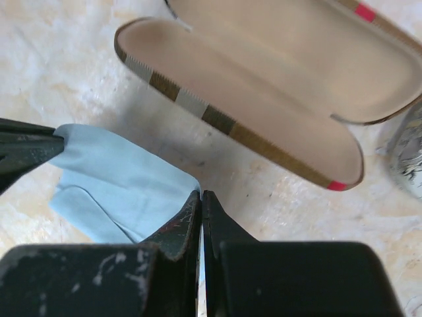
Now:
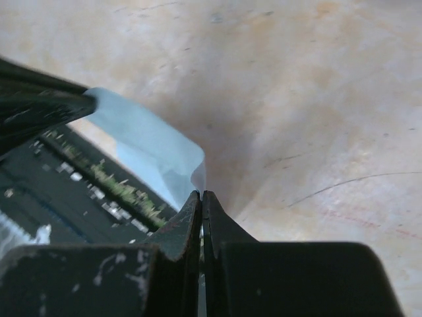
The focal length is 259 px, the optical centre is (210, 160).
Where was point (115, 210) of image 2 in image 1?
out of view
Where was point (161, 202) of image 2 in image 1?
out of view
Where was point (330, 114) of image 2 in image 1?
hidden
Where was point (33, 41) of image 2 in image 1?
out of view
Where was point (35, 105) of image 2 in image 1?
moved
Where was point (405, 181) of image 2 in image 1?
out of view
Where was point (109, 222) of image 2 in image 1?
out of view
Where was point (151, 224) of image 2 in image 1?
out of view
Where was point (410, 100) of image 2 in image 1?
hidden
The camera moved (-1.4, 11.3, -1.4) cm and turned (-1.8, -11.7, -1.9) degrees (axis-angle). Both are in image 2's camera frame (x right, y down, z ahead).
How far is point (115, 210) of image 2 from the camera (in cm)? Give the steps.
Match in image 1: out of view, so can't triangulate
Depth by eye ≈ 27.8 cm
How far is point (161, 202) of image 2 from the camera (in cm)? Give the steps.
Match in image 1: out of view, so can't triangulate
Depth by eye ≈ 27.2 cm
